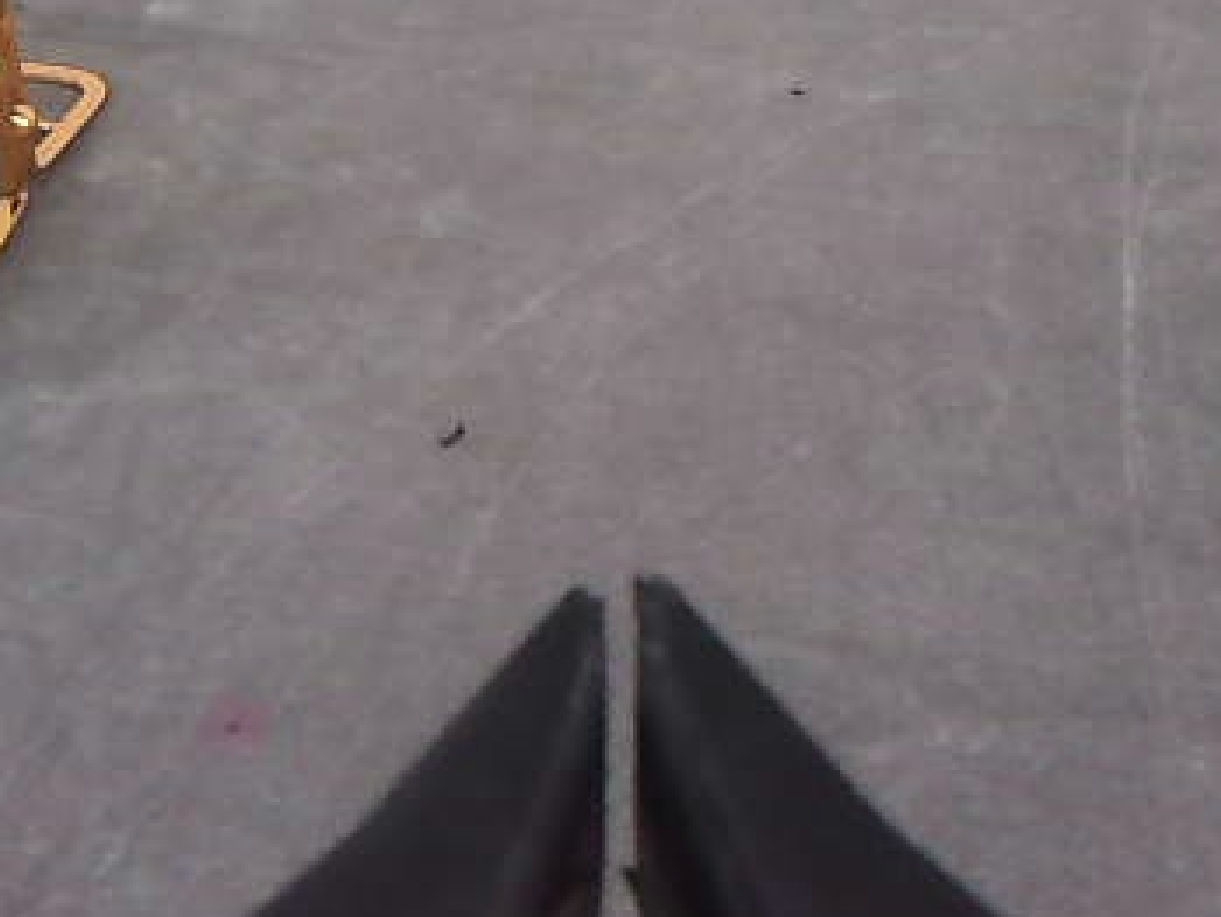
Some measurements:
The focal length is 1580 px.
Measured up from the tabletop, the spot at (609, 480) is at 0.0 centimeters.
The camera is 20.6 centimeters above the tabletop.
